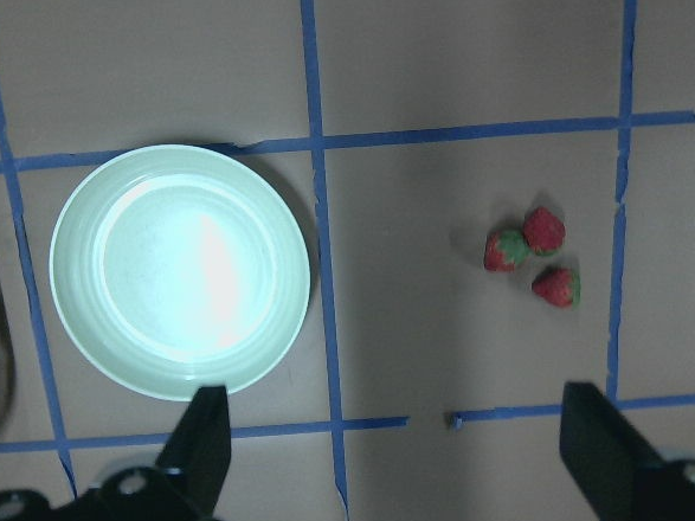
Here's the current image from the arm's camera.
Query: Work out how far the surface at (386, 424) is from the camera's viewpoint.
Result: Around 479 mm.
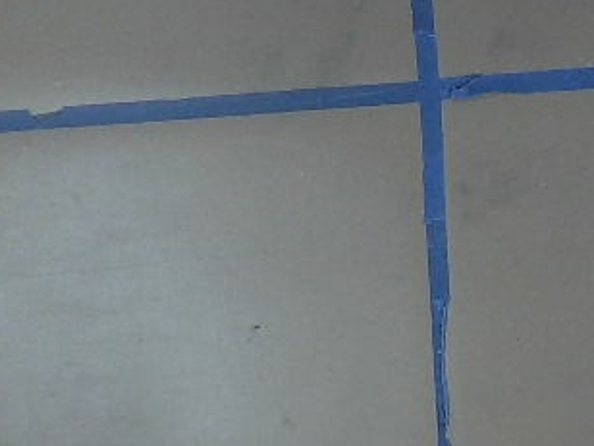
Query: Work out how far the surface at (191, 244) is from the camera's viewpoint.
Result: Around 451 mm.
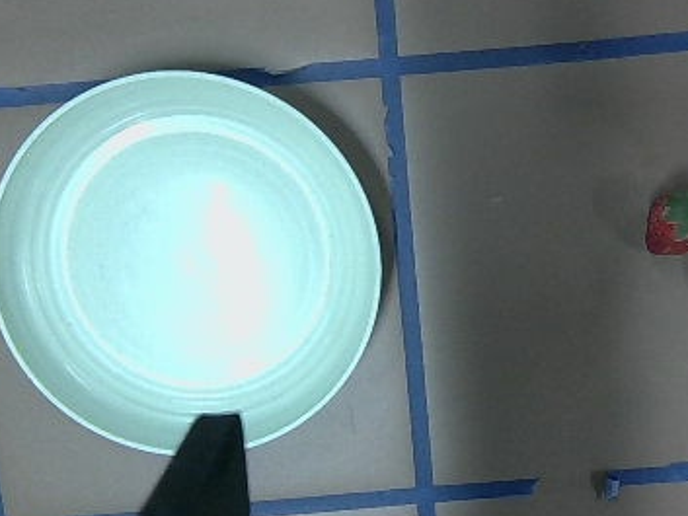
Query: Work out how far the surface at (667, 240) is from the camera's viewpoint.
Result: Around 442 mm.
